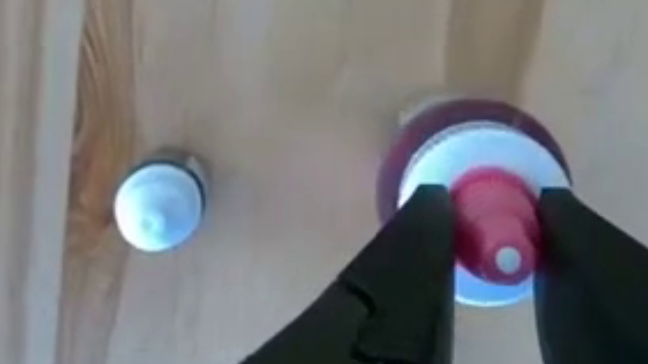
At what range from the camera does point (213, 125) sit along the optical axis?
19.3cm

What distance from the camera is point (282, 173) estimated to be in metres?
0.197

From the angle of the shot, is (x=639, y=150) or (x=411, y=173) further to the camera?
(x=639, y=150)

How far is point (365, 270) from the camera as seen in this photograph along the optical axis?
3.12 inches

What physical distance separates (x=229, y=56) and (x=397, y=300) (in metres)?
0.130

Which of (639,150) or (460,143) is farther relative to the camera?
(639,150)

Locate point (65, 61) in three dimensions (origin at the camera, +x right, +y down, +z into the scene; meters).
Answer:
(-0.061, -0.029, 0.187)

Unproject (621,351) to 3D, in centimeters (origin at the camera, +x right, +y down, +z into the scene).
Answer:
(2.8, 1.6, 6.8)

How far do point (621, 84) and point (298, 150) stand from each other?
9.5 cm

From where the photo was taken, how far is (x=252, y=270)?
0.200 m

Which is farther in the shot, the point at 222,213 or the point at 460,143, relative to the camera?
the point at 222,213

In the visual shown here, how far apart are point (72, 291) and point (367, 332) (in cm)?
14.5

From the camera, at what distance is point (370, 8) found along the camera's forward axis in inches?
7.60

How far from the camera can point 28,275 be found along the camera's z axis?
0.193m

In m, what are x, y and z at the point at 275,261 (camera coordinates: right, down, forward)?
(-0.012, 0.020, 0.201)

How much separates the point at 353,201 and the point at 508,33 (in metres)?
0.062

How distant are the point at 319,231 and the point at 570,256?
0.402ft

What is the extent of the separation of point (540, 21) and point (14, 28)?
0.437 feet

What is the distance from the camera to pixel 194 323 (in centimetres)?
20.0

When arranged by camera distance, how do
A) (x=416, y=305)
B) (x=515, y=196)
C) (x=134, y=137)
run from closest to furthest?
(x=416, y=305) < (x=515, y=196) < (x=134, y=137)

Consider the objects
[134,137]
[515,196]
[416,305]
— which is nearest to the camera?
[416,305]

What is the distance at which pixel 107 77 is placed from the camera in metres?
0.188

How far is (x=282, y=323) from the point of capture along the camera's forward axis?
20.3 cm
